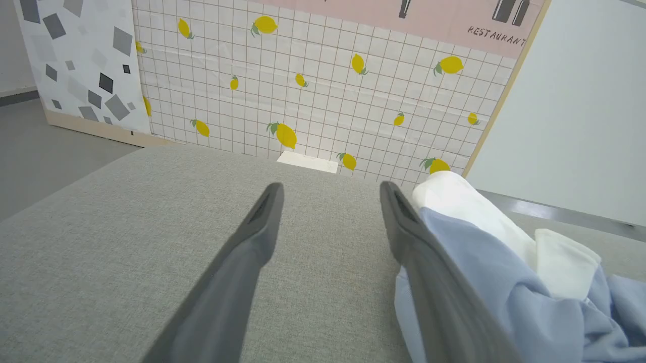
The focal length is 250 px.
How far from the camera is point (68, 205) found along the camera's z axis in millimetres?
273

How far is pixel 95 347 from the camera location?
0.157m

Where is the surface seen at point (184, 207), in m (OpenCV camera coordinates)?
(-0.165, 0.042, 0.292)

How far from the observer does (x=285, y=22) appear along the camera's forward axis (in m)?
0.770

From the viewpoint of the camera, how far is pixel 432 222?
8.62 inches

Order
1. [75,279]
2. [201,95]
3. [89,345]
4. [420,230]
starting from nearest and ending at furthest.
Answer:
[420,230], [89,345], [75,279], [201,95]

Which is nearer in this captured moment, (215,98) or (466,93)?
(466,93)

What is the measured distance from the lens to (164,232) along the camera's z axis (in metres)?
0.253

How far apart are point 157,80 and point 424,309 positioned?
1.140 m

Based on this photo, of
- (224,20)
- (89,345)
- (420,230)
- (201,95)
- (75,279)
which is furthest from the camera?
(201,95)

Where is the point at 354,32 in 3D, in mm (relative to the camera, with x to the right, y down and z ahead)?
(98, -433, 758)

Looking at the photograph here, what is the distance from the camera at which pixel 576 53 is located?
0.825 m

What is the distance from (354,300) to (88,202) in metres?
0.322

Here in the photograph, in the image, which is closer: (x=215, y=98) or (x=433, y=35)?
(x=433, y=35)

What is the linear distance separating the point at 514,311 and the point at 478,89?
80.8cm

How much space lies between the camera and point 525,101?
93.7 cm

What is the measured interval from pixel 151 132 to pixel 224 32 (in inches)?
21.54

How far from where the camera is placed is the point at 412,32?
738 mm

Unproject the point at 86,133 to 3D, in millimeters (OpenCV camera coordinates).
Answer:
(-1084, -176, 1091)

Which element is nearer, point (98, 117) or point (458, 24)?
point (458, 24)

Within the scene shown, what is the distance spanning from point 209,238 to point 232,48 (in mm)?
774

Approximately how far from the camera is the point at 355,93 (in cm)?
84.3

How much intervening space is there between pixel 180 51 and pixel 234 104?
252mm
